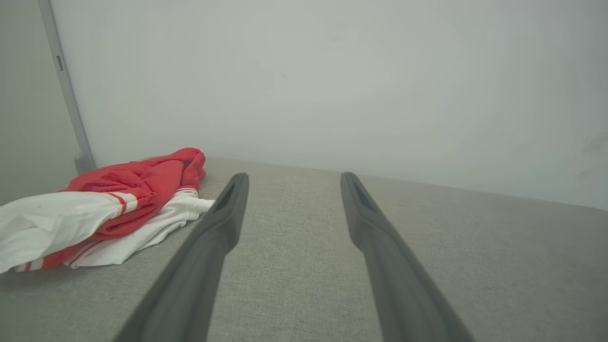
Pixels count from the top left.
[request] If I'm looking through this camera, how far away is the spot at pixel 54,281? Round it.
[reply] About 22 cm from the camera.
[request] camera to the spot at pixel 313,301 longer than camera to the spot at pixel 63,180?
[reply] No.
[request] Tell me the distance between the spot at pixel 422,96 and the spot at pixel 63,180. Round it.
[reply] It comes to 101 cm.
